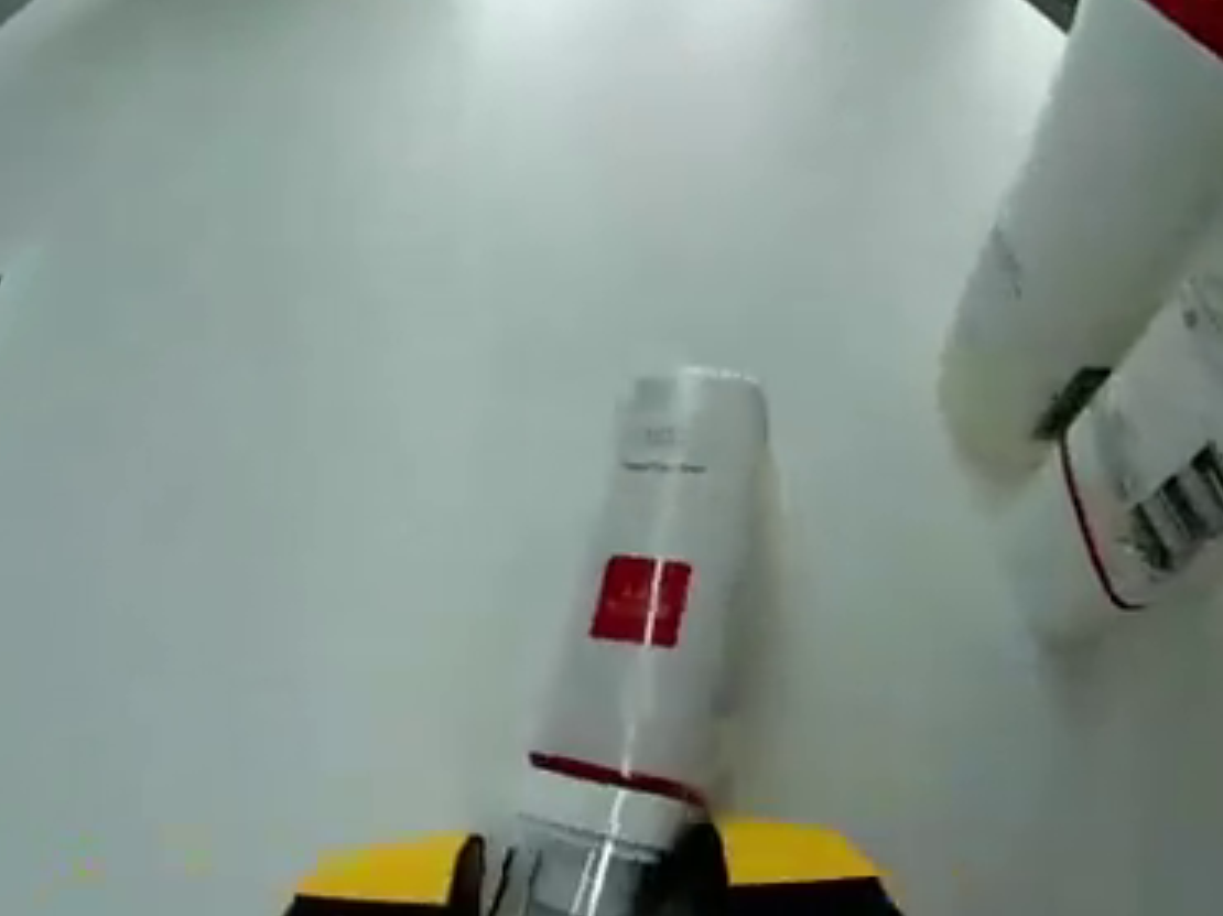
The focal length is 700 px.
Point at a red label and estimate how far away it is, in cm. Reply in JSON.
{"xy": [642, 596], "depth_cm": 11.5}
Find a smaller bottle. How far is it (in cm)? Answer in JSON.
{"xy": [619, 778], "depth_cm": 9.9}
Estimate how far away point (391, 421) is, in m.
0.172
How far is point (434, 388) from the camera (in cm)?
17.6
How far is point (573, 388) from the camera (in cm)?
17.2
